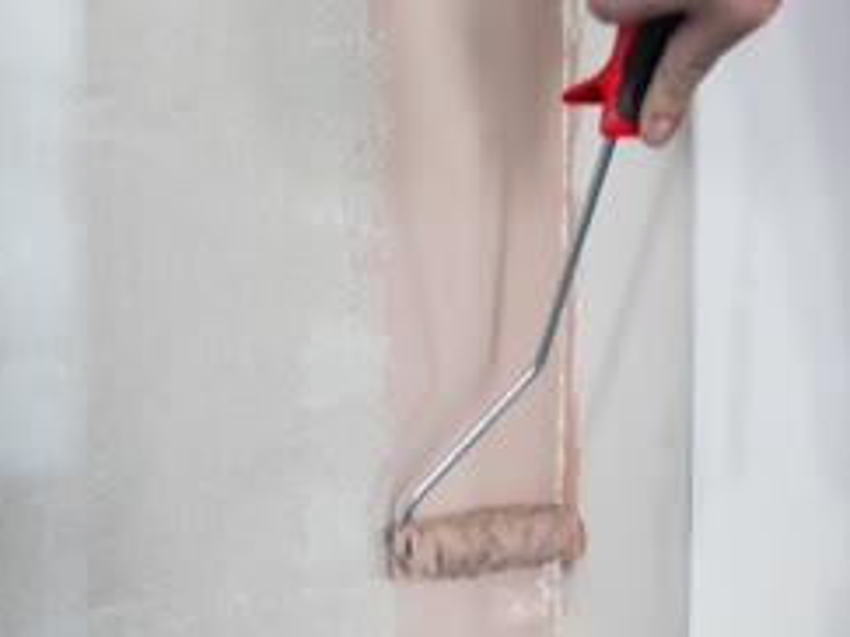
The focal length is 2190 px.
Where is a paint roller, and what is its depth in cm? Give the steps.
Pixel: (526, 523)
Opposite edges: (456, 579), (659, 19)
Span in the image = √((659 − 456)² + (579 − 19)²) = 596 px
Actual span ≈ 27.0 cm
Depth = focal length × actual span ÷ span in the image = 2190 × 27.0 ÷ 596 = 99.2 cm
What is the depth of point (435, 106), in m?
0.978
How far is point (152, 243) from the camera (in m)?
0.929
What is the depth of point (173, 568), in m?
0.952
